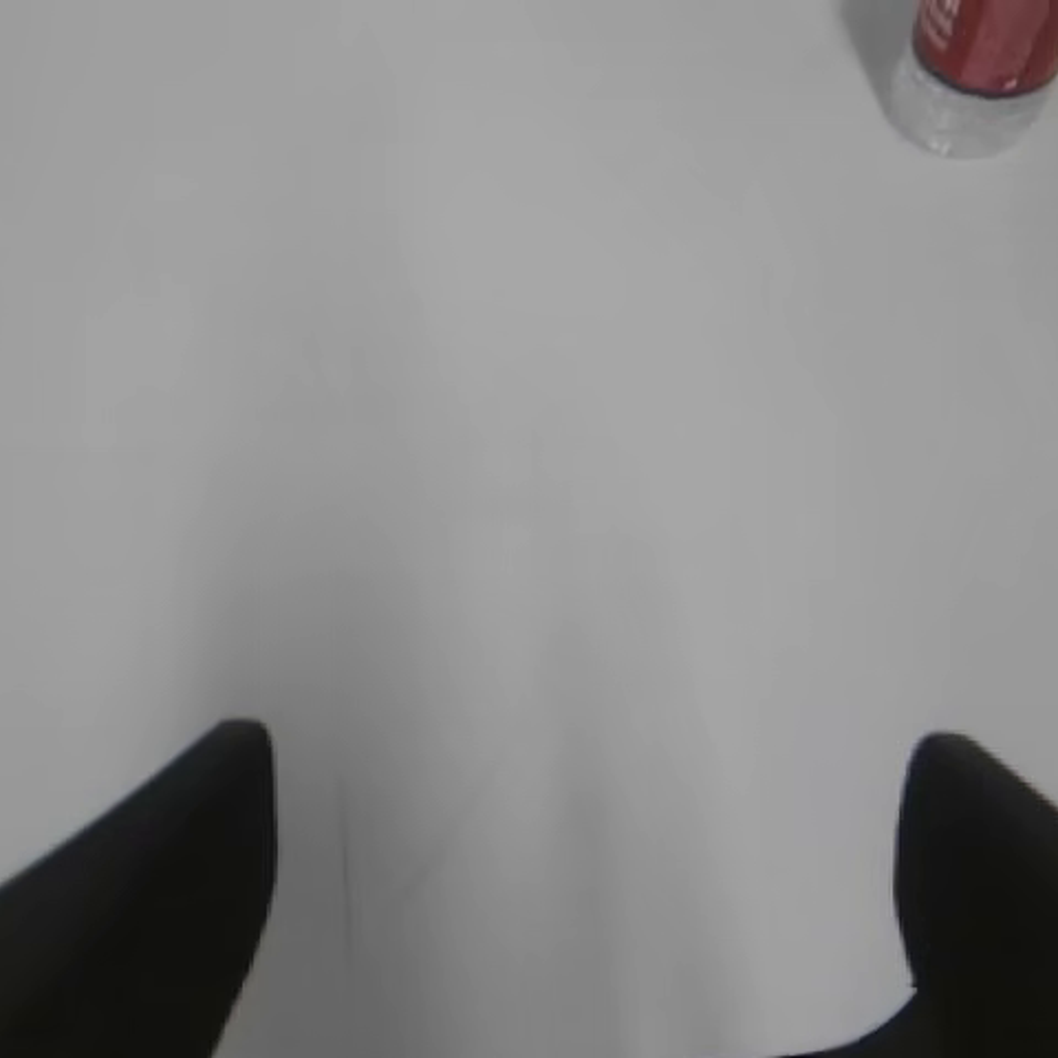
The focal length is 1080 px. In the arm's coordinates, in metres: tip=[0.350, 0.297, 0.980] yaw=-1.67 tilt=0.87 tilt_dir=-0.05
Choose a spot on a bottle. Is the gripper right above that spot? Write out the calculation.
Bottle: at (977, 71)
Going straight down, the gripper lands at: (626, 977)
Gap right in the image ≈ 0.136 m
Gap up in the image ≈ 0.313 m
Image right, in the arm's axes = (cos(yaw), sin(yaw)) = (cos(-1.67), sin(-1.67)) = (-0.099, -0.995)
Image up, in the arm's axes = (-sin(yaw), cos(yaw)) = (0.995, -0.099)
Move = gap right × image right + gap up × image up = 0.136 × (-0.099, -0.995) + 0.313 × (0.995, -0.099) = (0.298, -0.166) m
New position = tip + move = (0.350, 0.297) + (0.298, -0.166) = (0.648, 0.131) m
Length of the move = √(0.298² + (-0.166)²) = 0.341 m
Lined up (within 0.02 m)? 0.341 ≥ 0.02, so no
